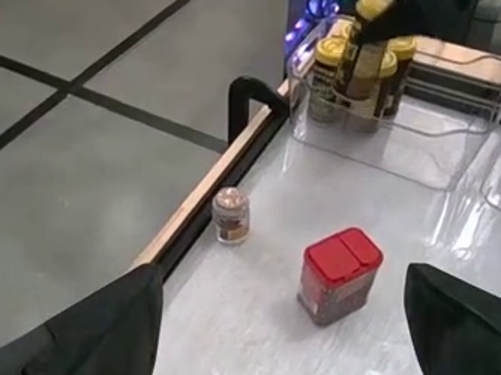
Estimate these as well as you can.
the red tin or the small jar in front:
the red tin
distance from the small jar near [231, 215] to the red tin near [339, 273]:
0.14 metres
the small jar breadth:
0.04 metres
